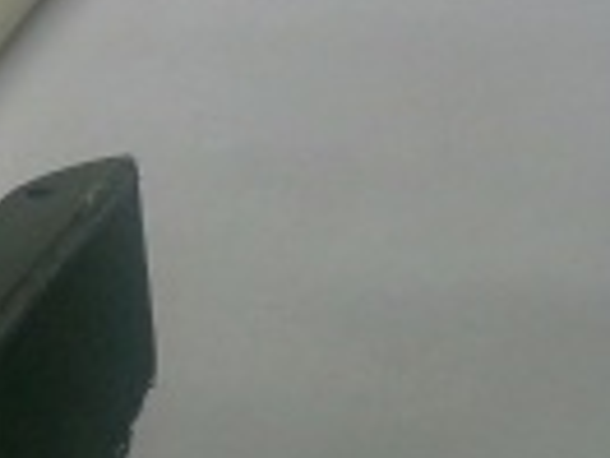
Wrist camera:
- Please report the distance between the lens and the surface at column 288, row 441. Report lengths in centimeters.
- 12.5 centimeters.
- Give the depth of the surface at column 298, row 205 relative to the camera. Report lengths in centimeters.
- 13.9 centimeters.
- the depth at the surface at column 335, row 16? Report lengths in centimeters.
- 15.2 centimeters.
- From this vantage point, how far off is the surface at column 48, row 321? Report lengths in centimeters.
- 7.8 centimeters.
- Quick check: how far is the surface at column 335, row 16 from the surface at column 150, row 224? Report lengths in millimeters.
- 42 millimeters.
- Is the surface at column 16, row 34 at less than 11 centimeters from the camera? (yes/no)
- No.
